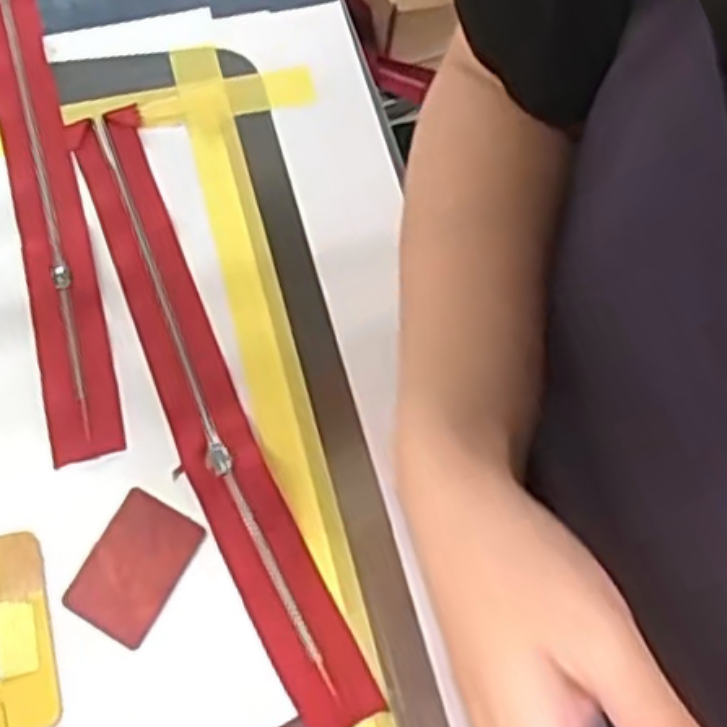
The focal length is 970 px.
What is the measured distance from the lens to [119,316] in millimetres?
419

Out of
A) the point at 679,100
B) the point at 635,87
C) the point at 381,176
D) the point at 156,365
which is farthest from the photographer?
the point at 381,176

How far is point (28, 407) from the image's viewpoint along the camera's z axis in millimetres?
404

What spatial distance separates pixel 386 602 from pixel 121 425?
127mm

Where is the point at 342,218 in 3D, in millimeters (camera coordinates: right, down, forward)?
(-10, -68, 454)

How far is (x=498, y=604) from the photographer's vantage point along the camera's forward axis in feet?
0.96

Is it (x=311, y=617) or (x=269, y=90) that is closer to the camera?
(x=311, y=617)

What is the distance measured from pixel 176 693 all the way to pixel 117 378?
0.12 metres

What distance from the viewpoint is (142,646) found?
1.224ft

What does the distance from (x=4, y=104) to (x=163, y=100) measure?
82 mm

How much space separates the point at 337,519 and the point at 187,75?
0.769ft

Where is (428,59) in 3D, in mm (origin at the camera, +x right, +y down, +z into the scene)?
(56, -261, 824)

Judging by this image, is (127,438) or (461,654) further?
(127,438)

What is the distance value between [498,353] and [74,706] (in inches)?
7.79

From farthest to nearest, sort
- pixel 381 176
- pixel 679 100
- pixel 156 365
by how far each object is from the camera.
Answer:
pixel 381 176 → pixel 156 365 → pixel 679 100

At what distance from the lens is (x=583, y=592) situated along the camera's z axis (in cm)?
29.4

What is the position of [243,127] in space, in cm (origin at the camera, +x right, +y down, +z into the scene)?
(-5.9, -11.7, 47.1)

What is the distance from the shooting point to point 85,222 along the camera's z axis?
0.44 meters

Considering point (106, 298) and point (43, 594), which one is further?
point (106, 298)

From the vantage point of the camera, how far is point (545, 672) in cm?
28.9

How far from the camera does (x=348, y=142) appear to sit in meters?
0.47

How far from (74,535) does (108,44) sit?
0.26 meters

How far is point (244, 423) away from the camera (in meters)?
0.41
